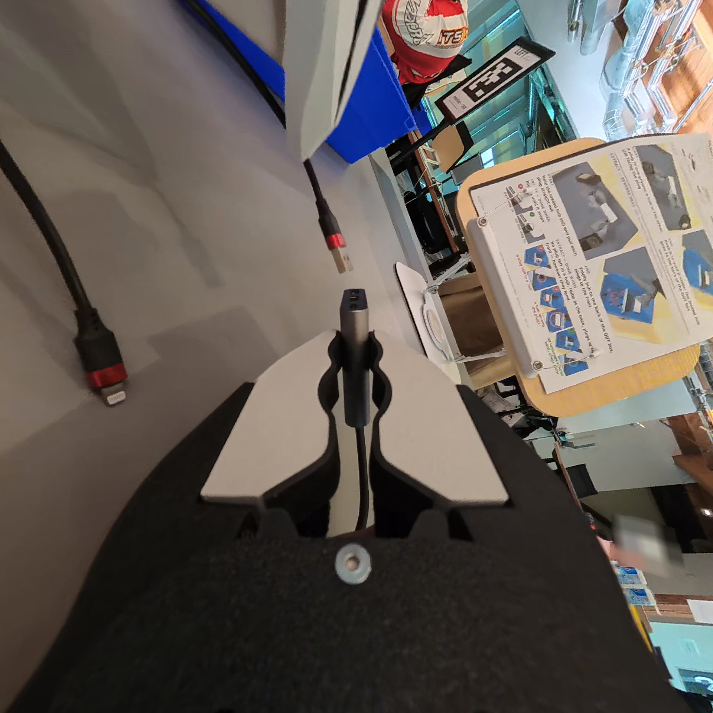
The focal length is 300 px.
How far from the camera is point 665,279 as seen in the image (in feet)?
1.27

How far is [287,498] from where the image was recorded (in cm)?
6.5

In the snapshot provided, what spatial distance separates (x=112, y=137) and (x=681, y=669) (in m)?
7.68

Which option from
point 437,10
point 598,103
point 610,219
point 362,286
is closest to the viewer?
point 362,286

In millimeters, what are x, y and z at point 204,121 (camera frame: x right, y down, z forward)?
(-102, -158, 201)

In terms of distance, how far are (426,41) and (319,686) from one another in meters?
1.46

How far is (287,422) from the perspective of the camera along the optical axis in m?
0.08

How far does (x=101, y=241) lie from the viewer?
0.401ft

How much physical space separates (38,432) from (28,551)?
0.104ft

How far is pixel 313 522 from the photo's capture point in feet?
0.54

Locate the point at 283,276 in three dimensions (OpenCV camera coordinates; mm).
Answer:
(-53, -58, 218)

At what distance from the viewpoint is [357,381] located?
0.410 feet

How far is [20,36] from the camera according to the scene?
121 millimetres

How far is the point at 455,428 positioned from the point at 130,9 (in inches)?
11.56

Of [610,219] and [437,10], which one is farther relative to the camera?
[437,10]

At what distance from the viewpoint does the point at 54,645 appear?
0.04 meters

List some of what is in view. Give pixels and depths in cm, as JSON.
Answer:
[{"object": "blue bin", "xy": [370, 104], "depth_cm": 34.8}, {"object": "grey table", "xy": [171, 275], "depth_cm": 14.3}, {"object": "tilted instruction board", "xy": [590, 266], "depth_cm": 38.8}]

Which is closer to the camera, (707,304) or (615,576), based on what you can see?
(615,576)
